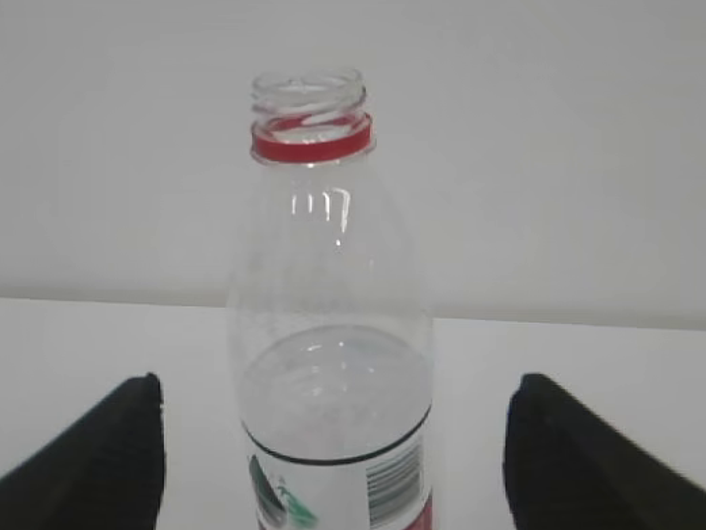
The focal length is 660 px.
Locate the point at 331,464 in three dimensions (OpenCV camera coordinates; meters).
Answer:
(-0.006, 0.057, 0.190)

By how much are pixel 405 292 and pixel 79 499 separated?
391mm

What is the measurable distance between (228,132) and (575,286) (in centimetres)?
24.9

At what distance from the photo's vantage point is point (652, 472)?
8.4 centimetres

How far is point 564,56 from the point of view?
37.3 cm

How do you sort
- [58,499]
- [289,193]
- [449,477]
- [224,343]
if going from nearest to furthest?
[58,499]
[289,193]
[449,477]
[224,343]

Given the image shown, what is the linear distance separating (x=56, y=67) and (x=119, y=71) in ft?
0.139

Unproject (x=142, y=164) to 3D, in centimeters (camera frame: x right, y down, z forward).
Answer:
(-14.2, -6.8, 44.7)

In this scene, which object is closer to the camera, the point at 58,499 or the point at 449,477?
the point at 58,499

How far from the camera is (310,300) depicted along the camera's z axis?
0.610 feet

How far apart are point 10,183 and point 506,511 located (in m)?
0.390

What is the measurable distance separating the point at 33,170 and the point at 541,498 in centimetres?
44.9

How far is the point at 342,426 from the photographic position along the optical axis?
7.42 inches

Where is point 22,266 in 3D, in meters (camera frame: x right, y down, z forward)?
(-0.253, 0.001, 0.507)

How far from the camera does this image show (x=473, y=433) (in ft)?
1.185

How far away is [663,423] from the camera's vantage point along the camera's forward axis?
36.0 centimetres

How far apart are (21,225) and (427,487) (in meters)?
0.393

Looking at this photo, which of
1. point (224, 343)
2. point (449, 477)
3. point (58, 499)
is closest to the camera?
point (58, 499)

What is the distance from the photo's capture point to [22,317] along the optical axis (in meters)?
0.481

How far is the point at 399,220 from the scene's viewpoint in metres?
0.439

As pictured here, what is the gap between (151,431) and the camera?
4.27 inches

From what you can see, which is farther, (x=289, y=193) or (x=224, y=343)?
(x=224, y=343)

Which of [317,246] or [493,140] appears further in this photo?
[493,140]
